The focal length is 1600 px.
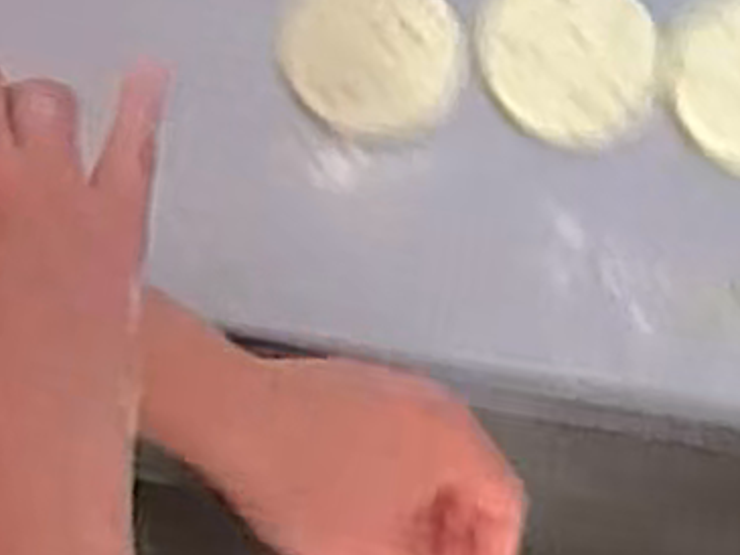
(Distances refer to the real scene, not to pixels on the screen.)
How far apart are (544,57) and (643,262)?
11.8 cm

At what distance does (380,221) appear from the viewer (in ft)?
2.722

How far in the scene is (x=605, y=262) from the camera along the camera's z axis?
83.6cm

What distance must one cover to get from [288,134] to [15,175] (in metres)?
0.377

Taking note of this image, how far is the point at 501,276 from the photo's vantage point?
83.0cm

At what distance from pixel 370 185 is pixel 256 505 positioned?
0.289 meters

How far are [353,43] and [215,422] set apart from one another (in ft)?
1.033

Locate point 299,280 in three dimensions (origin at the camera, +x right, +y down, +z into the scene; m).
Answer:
(-0.037, 0.001, 0.824)

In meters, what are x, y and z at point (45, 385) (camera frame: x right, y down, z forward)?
(-0.089, 0.030, 0.440)

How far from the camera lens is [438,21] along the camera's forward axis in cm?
83.5

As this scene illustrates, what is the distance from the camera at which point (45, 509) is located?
0.432 m

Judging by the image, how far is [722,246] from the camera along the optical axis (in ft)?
2.764

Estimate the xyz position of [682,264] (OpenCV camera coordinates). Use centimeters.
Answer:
(16.1, -0.7, 84.0)

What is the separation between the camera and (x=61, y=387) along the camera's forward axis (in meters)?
0.442

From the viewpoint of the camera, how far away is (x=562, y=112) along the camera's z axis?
84.0 cm

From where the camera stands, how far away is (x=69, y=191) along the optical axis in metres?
0.475

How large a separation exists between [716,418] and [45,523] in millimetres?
473
